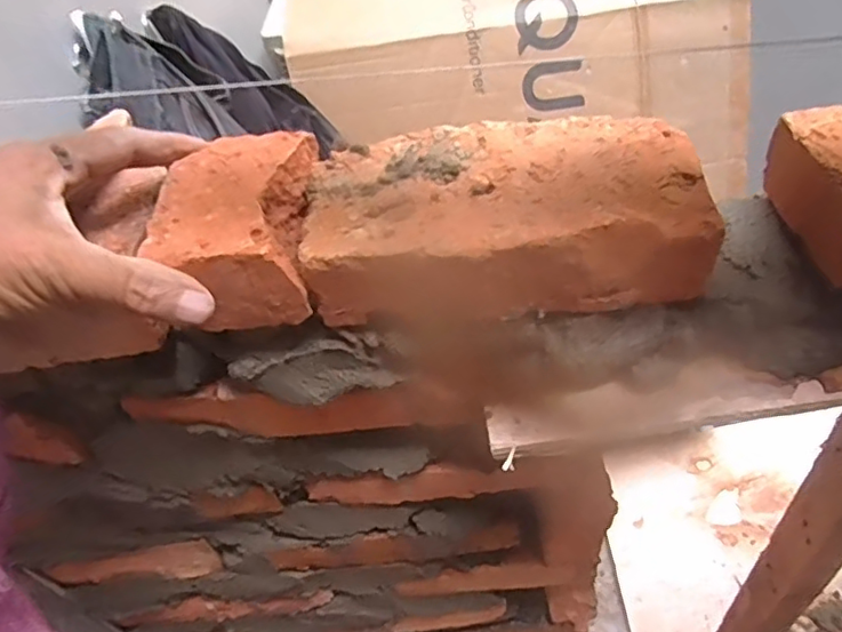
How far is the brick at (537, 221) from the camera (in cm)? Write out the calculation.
Edge pixels: (299, 242), (721, 216)
Physical span ≈ 21.7 cm
Span in the image = √((721 - 299)² + (242 - 216)²) = 423 px
Focal length ≈ 640 px
Depth = focal length · physical span / span in the image = 640 · 21.7 / 423 = 32.8 cm
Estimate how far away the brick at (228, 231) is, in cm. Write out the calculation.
Edge pixels: (229, 137), (229, 331)
Physical span ≈ 9.7 cm
Span in the image = 331 - 137 = 194 px
Depth = focal length · physical span / span in the image = 640 · 9.7 / 194 = 32.0 cm
